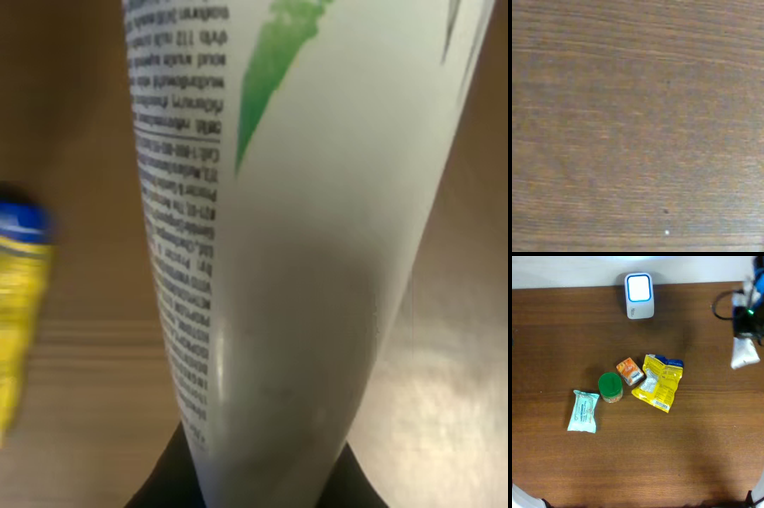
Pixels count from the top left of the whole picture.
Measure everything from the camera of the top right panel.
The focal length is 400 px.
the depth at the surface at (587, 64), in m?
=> Estimated at 0.326 meters.
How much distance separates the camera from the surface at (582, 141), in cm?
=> Roughly 32.2 centimeters from the viewpoint.
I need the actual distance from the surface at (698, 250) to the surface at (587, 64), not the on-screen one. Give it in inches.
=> ~7.0 inches
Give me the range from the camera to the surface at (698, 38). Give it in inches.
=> It's roughly 13.3 inches from the lens.
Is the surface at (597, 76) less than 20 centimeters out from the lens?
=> no
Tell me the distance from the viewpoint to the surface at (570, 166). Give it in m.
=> Its depth is about 0.320 meters.
